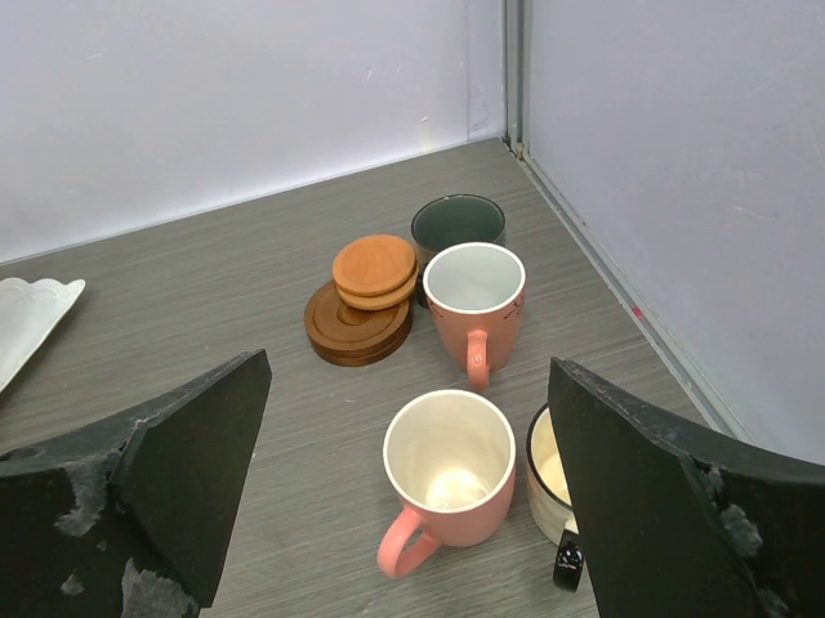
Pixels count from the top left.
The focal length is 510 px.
Sweeping your gaze down the frame from its upper edge, which would you notice first, the dark green mug seen at (454, 219) or the beige mug seen at (548, 496)?
The dark green mug.
Someone ordered these by distance from the lens, farthest first: the beige mug seen at (548, 496), then the dark green mug seen at (454, 219). Is that wrong or correct?
Wrong.
If a ripple spread out evenly in all directions from the camera, which object would it pass first, the beige mug seen at (548, 496) or the dark green mug seen at (454, 219)?
The beige mug.
